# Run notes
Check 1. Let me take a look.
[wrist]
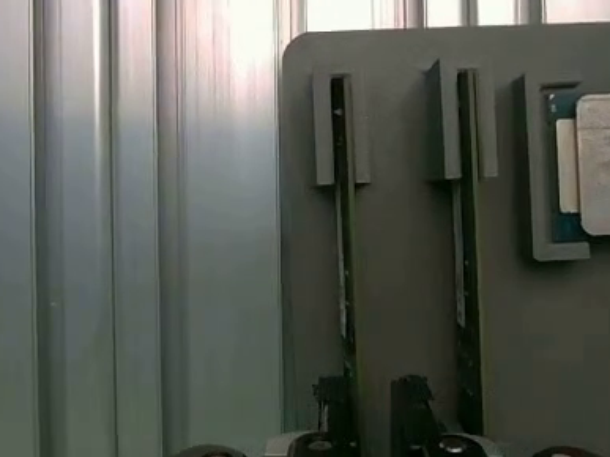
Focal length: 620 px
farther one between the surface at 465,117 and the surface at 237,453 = The surface at 465,117.
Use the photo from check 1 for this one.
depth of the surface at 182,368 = 20.9 centimetres.
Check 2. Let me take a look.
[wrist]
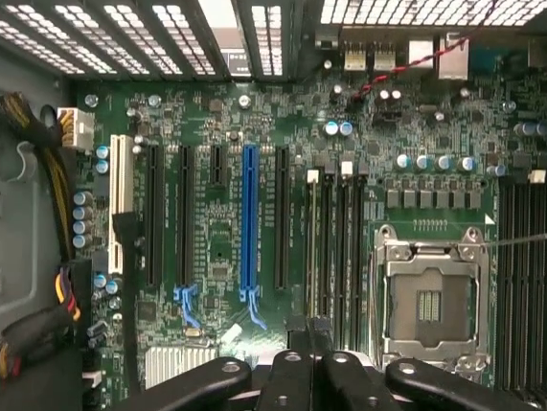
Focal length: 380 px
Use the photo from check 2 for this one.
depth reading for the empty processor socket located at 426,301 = 24.0 centimetres.
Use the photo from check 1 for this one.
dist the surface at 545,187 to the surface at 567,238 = 1.7 centimetres.
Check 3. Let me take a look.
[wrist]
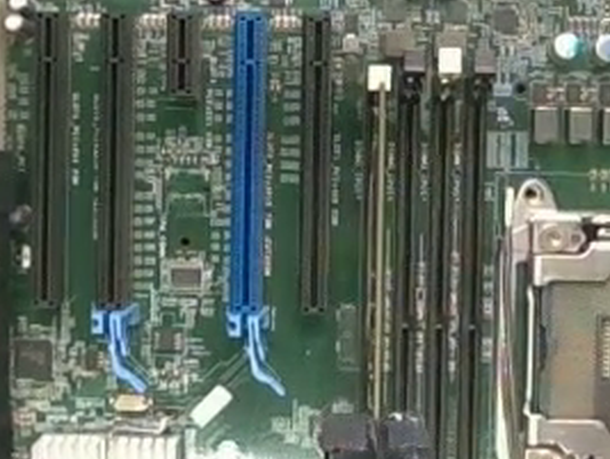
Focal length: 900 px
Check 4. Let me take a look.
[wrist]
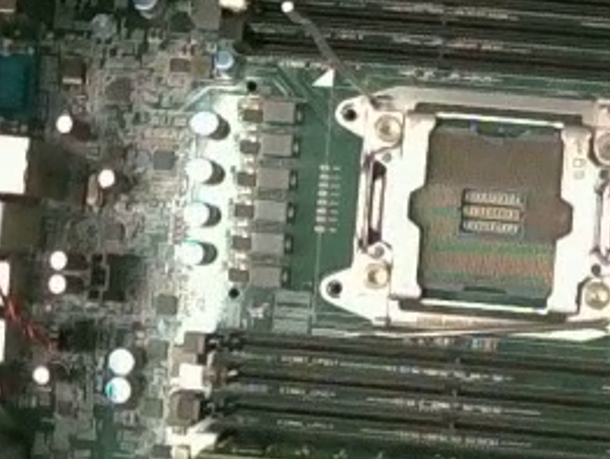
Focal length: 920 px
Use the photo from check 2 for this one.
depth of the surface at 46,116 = 23.0 centimetres.
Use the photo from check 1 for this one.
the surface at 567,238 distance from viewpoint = 18.6 centimetres.
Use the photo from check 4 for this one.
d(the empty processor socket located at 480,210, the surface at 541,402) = 6.3 centimetres.
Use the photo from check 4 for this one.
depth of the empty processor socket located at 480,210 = 28.6 centimetres.
